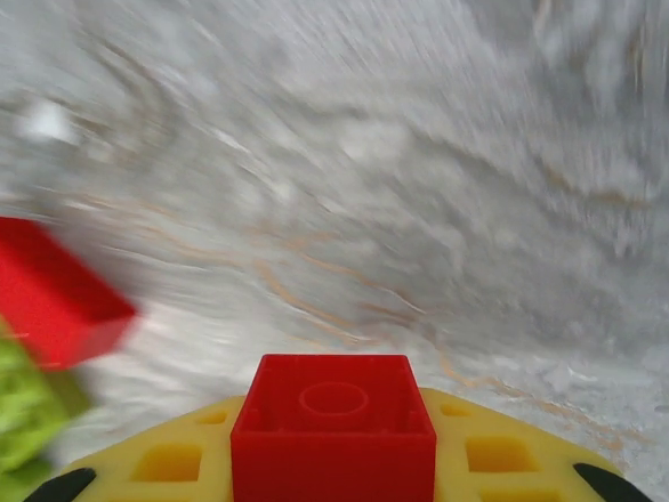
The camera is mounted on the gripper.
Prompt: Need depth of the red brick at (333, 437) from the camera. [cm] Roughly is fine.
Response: 6 centimetres

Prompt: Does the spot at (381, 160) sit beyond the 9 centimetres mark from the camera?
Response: yes

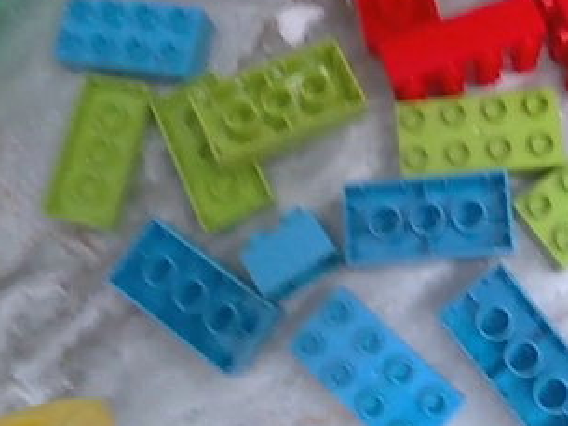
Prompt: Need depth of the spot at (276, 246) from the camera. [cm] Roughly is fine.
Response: 28 centimetres

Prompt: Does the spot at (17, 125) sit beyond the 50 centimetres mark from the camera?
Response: no

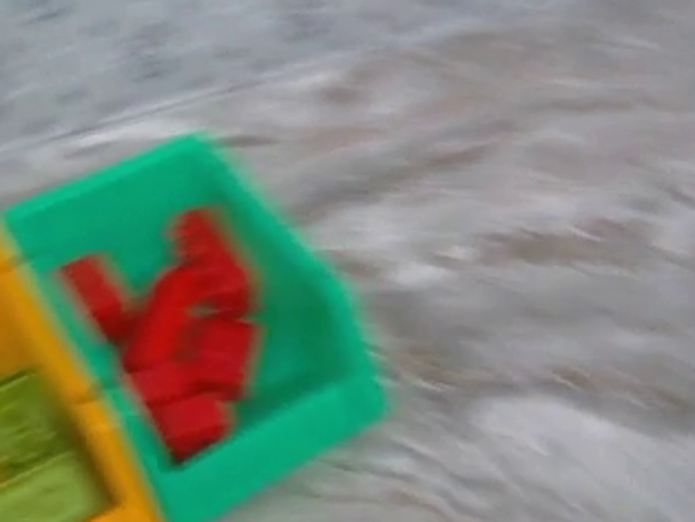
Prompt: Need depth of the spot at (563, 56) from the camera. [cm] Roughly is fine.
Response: 66 centimetres

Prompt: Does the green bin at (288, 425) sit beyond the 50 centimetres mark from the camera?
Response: no

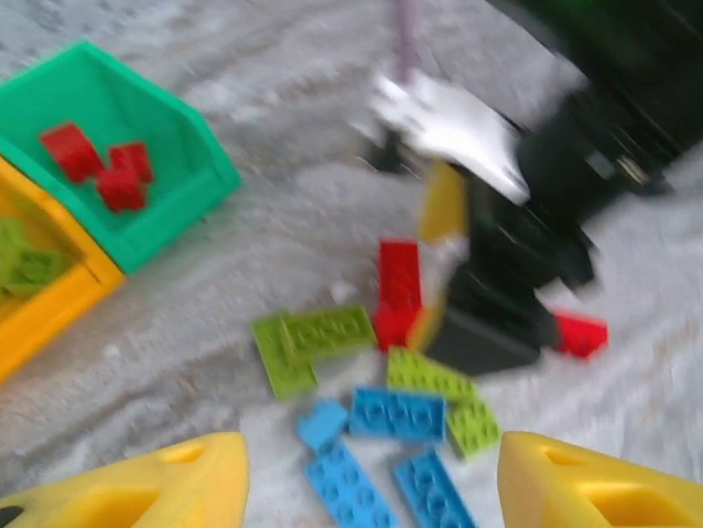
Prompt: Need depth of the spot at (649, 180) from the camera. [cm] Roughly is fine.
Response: 20 centimetres

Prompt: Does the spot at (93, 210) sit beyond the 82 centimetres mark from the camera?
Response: no

